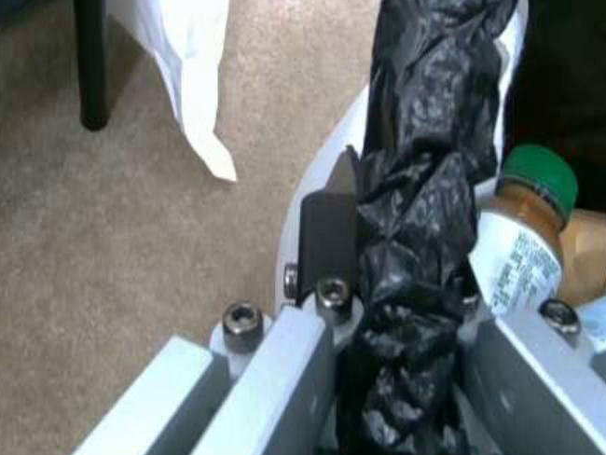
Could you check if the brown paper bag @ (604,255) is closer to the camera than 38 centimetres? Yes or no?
Yes
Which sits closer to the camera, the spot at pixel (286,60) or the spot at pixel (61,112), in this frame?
The spot at pixel (61,112)
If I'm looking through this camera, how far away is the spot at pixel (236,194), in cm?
About 50.4 centimetres
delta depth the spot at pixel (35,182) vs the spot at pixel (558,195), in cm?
About 21.2 centimetres
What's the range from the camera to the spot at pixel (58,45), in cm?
About 48.9 centimetres
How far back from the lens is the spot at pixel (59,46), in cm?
About 48.9 centimetres
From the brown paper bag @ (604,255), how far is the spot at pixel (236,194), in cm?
About 35.8 centimetres
